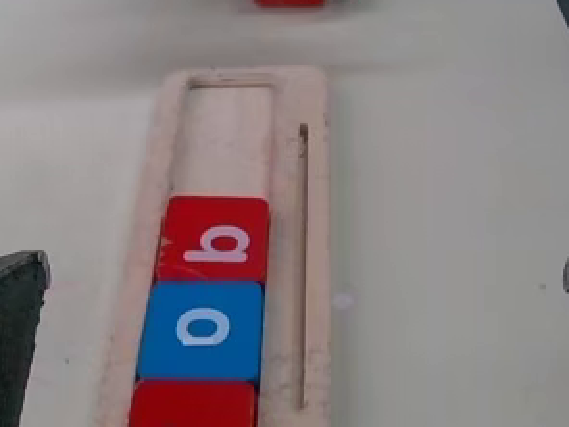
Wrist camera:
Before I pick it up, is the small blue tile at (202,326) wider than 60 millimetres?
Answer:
No
